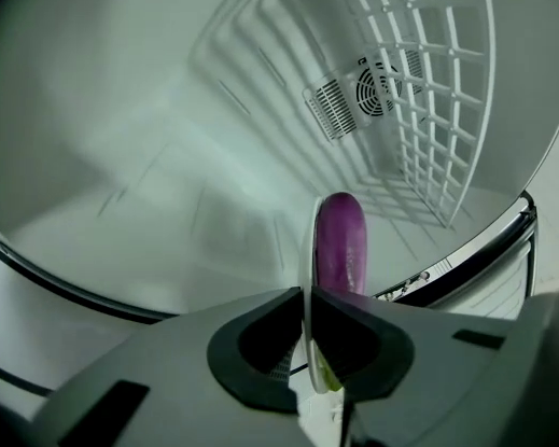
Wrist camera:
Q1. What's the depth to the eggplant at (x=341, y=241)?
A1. 13.0 centimeters

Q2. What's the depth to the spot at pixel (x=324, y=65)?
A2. 14.5 centimeters

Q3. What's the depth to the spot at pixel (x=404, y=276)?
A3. 21.4 centimeters

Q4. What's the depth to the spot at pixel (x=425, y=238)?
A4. 20.7 centimeters

